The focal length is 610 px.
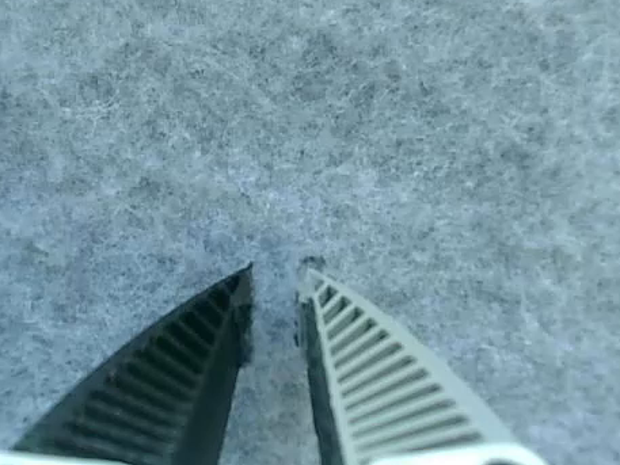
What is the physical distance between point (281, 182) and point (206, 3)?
0.044m

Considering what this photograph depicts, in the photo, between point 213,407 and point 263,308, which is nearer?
point 213,407

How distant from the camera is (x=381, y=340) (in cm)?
10.9

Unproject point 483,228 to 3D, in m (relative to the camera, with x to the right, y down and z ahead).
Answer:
(0.037, -0.001, 0.132)

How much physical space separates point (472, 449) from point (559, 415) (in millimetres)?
60

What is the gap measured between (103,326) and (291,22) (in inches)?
3.15

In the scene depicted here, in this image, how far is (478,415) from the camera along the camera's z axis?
0.090 meters

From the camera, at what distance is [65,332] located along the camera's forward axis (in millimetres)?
137

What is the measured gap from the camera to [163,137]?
135 millimetres

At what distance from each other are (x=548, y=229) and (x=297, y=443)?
0.229 ft

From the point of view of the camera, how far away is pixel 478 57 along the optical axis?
13.2 centimetres

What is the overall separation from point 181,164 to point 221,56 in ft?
0.086

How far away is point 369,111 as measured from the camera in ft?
0.437

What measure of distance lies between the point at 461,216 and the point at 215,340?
0.059 metres

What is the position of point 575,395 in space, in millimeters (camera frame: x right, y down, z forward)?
(54, 33, 132)

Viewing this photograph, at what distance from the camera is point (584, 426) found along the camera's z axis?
132 mm

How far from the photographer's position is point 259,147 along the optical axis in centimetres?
13.4

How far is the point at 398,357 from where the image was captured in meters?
0.102

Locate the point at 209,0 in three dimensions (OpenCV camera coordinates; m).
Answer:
(-0.023, -0.052, 0.135)
